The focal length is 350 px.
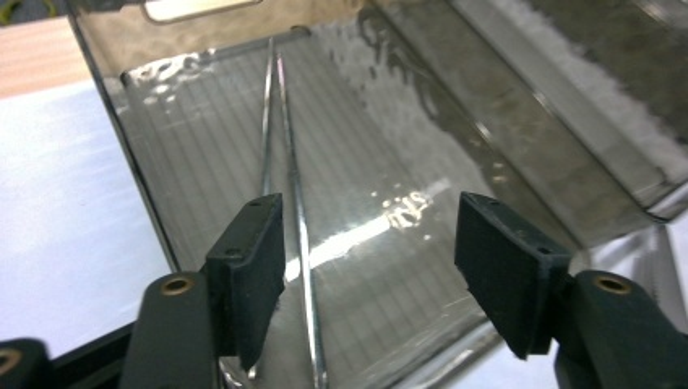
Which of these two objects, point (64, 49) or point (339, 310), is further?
point (64, 49)

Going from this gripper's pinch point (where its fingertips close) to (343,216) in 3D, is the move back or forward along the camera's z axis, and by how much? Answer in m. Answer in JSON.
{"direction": "forward", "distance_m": 0.110}

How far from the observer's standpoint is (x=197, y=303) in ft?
0.198

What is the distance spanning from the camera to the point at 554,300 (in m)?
0.071

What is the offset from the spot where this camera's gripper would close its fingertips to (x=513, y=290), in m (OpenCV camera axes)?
(0.028, 0.014, -0.036)

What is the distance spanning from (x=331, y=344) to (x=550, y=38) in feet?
1.064

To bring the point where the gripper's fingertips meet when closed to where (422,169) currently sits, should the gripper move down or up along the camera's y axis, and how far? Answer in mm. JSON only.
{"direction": "up", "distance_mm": 25}

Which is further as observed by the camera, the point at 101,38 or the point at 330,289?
the point at 101,38

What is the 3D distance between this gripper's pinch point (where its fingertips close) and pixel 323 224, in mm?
108

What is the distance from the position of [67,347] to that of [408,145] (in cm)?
22.4

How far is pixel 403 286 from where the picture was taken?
20.9 cm

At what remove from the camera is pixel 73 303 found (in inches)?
7.10

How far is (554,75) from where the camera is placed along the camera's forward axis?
31.8 cm

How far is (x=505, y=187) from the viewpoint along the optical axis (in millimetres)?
233

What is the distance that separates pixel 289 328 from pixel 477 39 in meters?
0.200

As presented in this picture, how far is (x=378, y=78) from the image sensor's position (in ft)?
0.776

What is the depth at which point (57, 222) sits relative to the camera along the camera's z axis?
197 mm

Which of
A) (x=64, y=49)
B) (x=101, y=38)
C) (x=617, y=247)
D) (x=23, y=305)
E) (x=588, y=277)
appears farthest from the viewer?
(x=64, y=49)

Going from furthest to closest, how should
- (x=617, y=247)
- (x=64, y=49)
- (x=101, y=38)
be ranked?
(x=64, y=49)
(x=617, y=247)
(x=101, y=38)

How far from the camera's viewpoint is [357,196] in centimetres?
23.1

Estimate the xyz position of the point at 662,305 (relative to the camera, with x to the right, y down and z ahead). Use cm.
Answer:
(20.1, 7.0, 22.0)

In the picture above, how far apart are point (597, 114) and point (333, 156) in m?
0.240

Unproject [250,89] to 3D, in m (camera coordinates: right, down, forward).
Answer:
(-0.069, -0.077, 0.258)

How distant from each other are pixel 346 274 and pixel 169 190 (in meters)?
0.119

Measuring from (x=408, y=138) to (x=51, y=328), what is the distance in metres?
0.229

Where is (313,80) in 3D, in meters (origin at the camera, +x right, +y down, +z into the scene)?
(-0.023, -0.089, 0.271)
